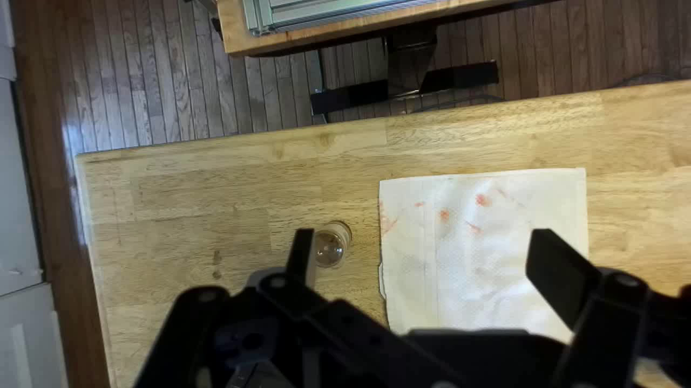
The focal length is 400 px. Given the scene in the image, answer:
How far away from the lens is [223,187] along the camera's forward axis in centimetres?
58.2

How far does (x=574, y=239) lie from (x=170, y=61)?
1492 millimetres

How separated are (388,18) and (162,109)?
4.000 feet

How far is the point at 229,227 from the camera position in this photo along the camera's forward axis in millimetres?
586

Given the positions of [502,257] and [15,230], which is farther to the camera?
[15,230]

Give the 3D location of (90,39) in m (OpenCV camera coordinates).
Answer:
(-1.002, -0.616, 1.541)

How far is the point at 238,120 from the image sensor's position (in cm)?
147.6

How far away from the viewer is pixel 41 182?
5.282 feet

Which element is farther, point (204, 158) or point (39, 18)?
point (39, 18)

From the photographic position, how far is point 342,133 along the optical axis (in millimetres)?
556

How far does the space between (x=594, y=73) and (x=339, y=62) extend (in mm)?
871

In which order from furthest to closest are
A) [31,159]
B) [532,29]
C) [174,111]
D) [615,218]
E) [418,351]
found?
[31,159] → [174,111] → [532,29] → [615,218] → [418,351]

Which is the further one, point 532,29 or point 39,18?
point 39,18

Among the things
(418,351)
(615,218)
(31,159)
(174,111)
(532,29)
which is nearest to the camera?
(418,351)

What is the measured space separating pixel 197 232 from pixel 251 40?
0.30 m

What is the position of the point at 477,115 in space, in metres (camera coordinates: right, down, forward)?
(0.173, -0.109, 0.529)

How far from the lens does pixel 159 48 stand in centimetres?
150.6

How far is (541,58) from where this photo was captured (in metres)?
1.36

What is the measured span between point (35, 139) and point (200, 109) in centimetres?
71.7

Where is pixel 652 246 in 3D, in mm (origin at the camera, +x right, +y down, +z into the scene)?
(398, 64, 518)

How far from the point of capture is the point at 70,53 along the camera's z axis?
1554 millimetres

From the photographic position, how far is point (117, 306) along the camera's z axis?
2.026 feet

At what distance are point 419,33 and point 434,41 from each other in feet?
0.18
